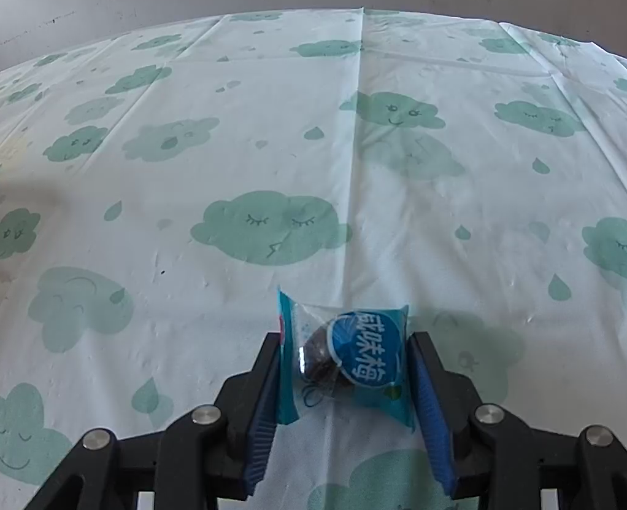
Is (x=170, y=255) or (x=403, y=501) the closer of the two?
(x=403, y=501)

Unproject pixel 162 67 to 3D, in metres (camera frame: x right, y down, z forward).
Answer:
(-0.149, -0.178, 0.310)

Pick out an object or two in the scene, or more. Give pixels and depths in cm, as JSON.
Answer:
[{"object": "small blue plum candy packet", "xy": [351, 357], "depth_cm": 10.3}]

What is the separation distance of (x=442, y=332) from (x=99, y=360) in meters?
0.136

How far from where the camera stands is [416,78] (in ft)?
0.836

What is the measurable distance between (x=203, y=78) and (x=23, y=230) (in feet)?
0.606

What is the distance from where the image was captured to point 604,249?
0.145 meters

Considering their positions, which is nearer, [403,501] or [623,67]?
[403,501]

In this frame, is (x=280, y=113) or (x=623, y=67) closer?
(x=280, y=113)

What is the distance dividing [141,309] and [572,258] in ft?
0.635

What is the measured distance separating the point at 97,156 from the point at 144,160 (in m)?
0.047

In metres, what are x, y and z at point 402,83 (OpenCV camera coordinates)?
(0.064, -0.126, 0.250)

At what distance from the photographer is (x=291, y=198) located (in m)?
0.180

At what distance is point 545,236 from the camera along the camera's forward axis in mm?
154

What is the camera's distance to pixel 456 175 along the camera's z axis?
0.184 m

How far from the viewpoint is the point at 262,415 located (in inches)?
3.27

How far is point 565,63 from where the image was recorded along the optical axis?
28.7cm

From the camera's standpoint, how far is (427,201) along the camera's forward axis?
6.79 inches
